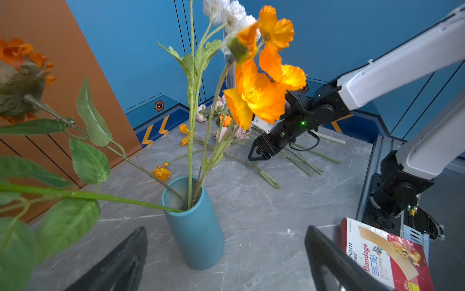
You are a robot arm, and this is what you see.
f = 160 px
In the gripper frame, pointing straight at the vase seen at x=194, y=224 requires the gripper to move down.
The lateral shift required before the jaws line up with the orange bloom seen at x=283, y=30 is 4.1 cm right.
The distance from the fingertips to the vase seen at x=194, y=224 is 18.4 cm.
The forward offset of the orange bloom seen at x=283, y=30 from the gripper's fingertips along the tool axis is 7.0 cm.
